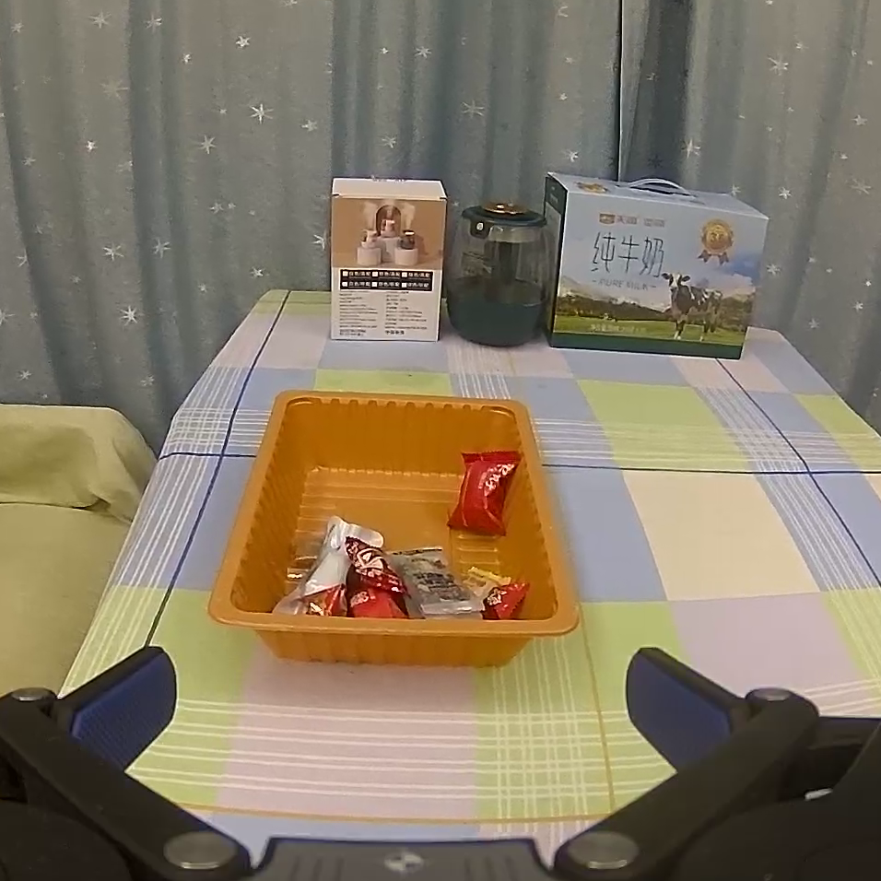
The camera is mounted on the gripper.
- Looking from the orange tray @ (376, 463) in the image, is the small white box @ (386, 229) up or down?
= up
- Is the orange tray @ (376, 463) skinnier than 10 inches? Reply YES or NO.
= YES
- In this gripper camera view, is the small white box @ (386, 229) narrow enough to fit between fingers that open to 7 inches? Reply YES or NO.
= YES
- vertically in the picture, does the small white box @ (386, 229) go down or up to reach the red packet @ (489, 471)?
= down
